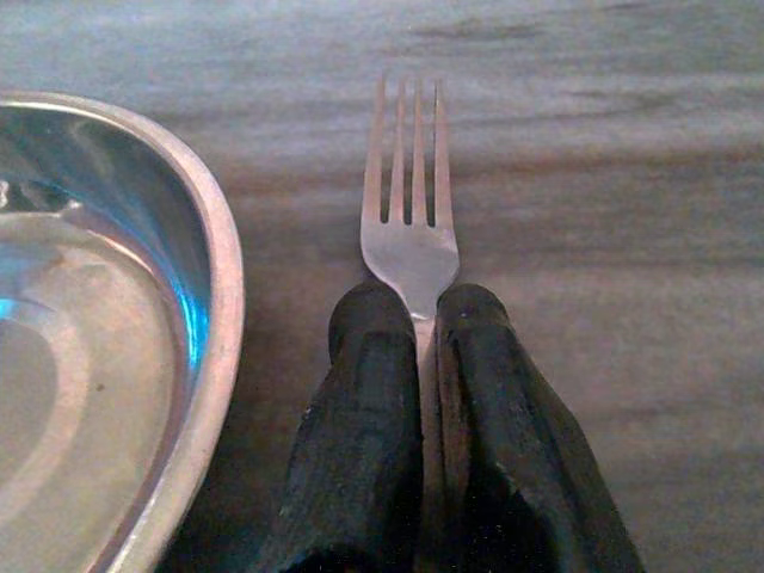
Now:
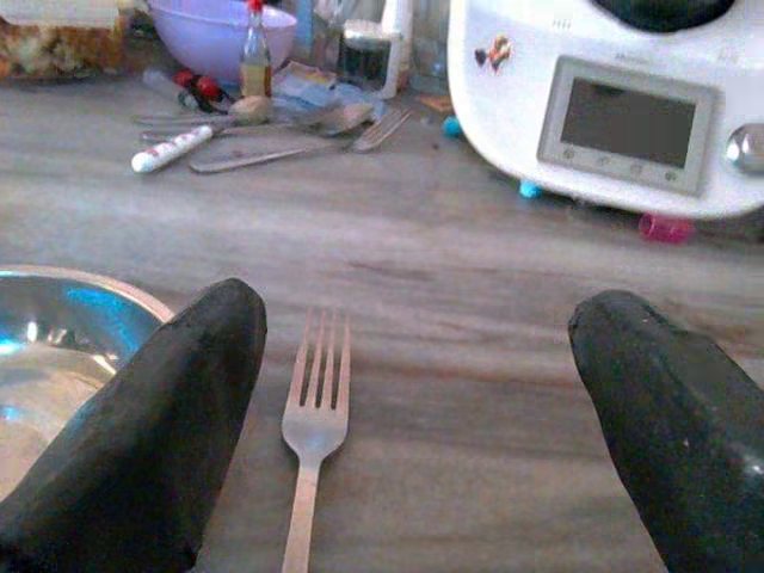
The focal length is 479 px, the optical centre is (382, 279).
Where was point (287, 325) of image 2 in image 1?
[338, 132]
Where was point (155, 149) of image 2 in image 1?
out of view
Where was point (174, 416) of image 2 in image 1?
on the gripper
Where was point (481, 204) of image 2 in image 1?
out of view
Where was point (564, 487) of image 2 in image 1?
out of view
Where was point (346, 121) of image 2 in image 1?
out of view
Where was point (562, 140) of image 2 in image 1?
out of view
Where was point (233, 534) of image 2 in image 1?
hidden
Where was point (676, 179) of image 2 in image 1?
out of view
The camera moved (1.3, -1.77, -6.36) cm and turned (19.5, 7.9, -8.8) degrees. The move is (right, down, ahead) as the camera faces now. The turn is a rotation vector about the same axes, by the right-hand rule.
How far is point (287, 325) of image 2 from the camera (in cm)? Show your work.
Match in image 1: (338, 132)
Lens distortion: small
Corrected for the turn = (338, 132) rotated by (-19.5, -7.9, 8.8) degrees = (284, 288)
Parallax in y = 288 - 325 = -37 px
Pixels from centre = 288 - 279 = 9 px
Depth = (focal length * move down - pixels from centre * move ahead) / parallax = (479 * (-1.77) - 9 * (-6.36)) / (-37) = (-847.83 - (-57.24)) / (-37) = -790.59 / (-37) = 21.4 cm
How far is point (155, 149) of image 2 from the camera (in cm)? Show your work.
Match in image 1: out of view, so can't triangulate
Estimated depth ≈ 30.9 cm
